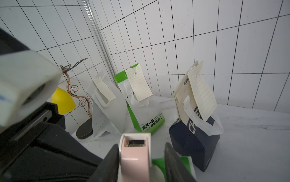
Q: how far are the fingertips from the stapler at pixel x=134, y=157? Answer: 1.2 centimeters.
